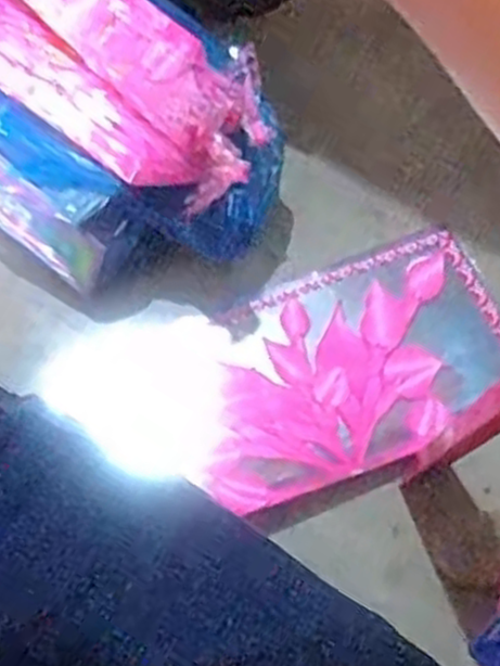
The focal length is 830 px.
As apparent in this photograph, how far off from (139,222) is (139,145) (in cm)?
8.1

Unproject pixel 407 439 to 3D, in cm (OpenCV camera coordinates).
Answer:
(17.4, 11.9, 92.2)

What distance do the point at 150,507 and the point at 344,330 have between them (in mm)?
480

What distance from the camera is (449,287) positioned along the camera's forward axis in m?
1.038

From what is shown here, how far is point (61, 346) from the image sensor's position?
3.251 feet

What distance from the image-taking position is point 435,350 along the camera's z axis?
98.8 cm

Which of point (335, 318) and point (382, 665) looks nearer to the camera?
point (382, 665)

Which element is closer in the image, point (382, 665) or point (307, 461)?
point (382, 665)

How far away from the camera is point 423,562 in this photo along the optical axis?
871 mm

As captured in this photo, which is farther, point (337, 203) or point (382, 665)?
point (337, 203)

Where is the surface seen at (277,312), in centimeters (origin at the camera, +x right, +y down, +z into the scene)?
(3.2, -2.4, 101.1)

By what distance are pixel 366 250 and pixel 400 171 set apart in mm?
106

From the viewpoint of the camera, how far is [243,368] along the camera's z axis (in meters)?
0.981

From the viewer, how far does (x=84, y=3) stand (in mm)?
879

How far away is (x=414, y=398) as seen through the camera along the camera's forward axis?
959mm

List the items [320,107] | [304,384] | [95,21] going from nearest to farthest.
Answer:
[95,21], [304,384], [320,107]

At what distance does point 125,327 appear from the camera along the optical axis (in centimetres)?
99.5

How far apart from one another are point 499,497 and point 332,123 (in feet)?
1.694

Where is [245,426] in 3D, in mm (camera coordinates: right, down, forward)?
(-5, 107, 946)

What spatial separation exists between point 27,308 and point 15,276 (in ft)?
0.161

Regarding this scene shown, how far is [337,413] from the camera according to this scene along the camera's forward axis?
3.102 feet

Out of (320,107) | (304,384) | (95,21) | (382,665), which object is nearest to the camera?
(382,665)

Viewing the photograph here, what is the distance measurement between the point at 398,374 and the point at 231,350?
7.75 inches
